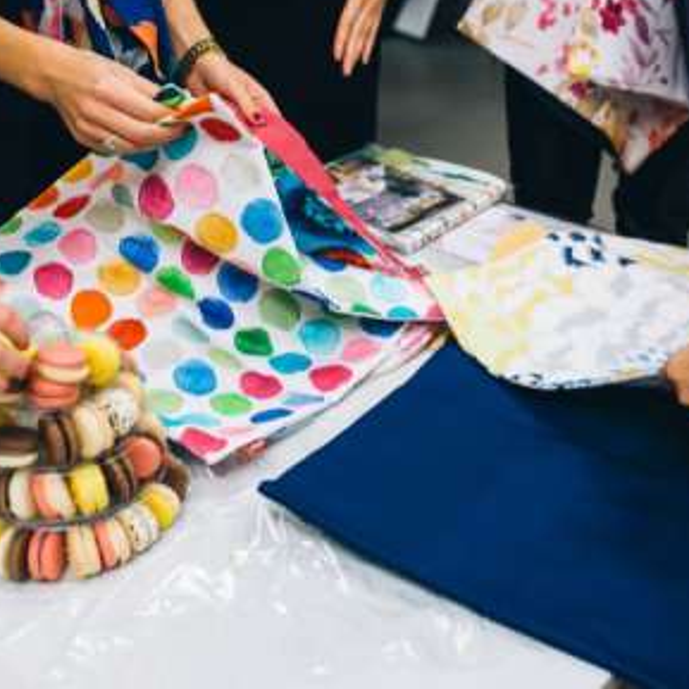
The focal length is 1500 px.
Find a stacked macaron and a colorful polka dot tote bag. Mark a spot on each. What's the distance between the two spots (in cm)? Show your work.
Stacked macaron: pixel (65, 468), depth ≈ 108.9 cm
Colorful polka dot tote bag: pixel (210, 275), depth ≈ 139.2 cm
Difference in the image plane ≈ 16.1 cm
Depth difference = 139.2 − 108.9 = 30.3 cm
Distance = √(difference in the image plane² + depth difference²) = √(16.1² + 30.3²) = 34.3 cm
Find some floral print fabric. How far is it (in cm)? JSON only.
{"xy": [606, 308], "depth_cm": 140.0}
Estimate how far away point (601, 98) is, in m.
1.83
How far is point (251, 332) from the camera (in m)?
1.37
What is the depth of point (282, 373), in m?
1.34
